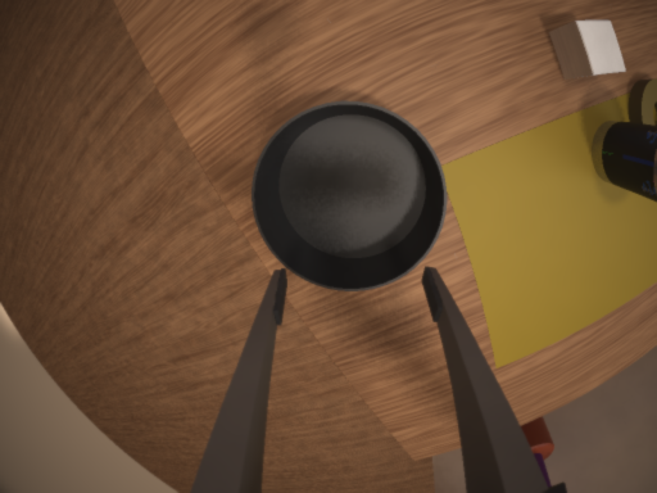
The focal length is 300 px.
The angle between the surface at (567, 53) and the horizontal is 90°.
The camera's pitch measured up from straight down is 24°.
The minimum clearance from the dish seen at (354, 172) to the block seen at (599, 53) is 14.3 cm.
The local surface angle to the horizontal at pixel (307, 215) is 0°.
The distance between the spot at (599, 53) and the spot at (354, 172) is 21.8 cm.
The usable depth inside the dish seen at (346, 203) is 4.3 cm.
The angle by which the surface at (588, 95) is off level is 0°.
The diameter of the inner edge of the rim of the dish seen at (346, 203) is 12.3 cm.
